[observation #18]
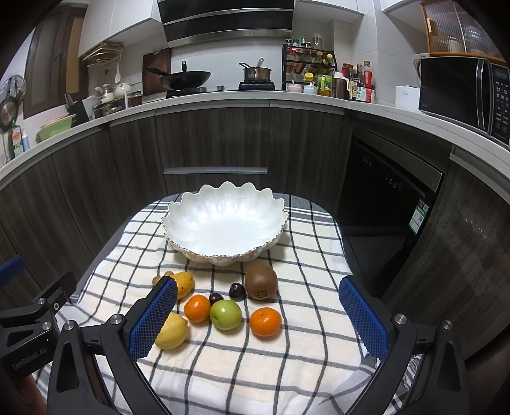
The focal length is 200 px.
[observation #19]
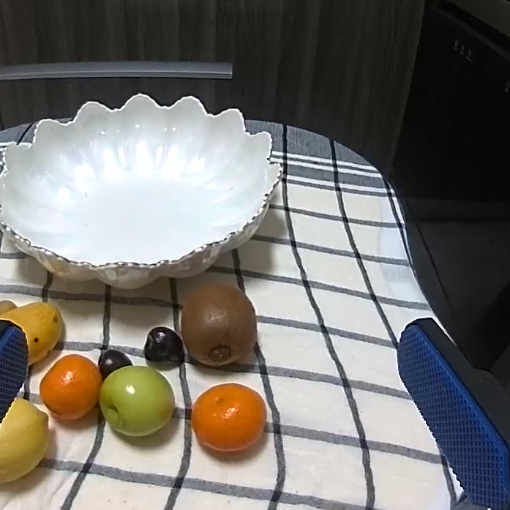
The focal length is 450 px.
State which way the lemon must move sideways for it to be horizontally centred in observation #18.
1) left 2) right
2)
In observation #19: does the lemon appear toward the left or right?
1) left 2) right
1)
